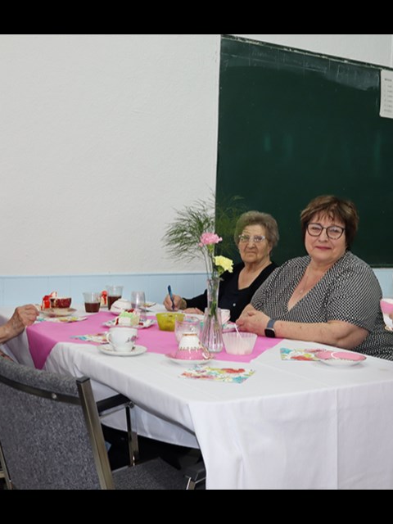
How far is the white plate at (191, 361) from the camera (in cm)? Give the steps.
Endpoints: (165, 355), (211, 361)
Physical size: about 13.4 cm
Size in the image = sqrt((211 - 165)^2 + (361 - 355)^2) = 46 px
Focal length: about 630 px
Distance = focal length * physical size / size in the image = 630 * 13.4 / 46 = 183.5 cm
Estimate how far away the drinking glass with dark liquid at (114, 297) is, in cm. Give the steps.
Endpoints: (109, 285), (109, 309)
Physical size: about 11.5 cm
Size in the image = 309 - 285 = 24 px
Distance = focal length * physical size / size in the image = 630 * 11.5 / 24 = 301.9 cm
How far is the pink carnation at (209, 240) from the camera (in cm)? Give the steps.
Endpoints: (199, 240), (222, 238)
Physical size: about 7.3 cm
Size in the image = sqrt((222 - 199)^2 + (240 - 238)^2) = 23 px
Distance = focal length * physical size / size in the image = 630 * 7.3 / 23 = 200.0 cm
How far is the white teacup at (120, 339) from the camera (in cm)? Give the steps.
Endpoints: (107, 338), (136, 338)
Physical size: about 8.8 cm
Size in the image = 136 - 107 = 29 px
Distance = focal length * physical size / size in the image = 630 * 8.8 / 29 = 191.2 cm
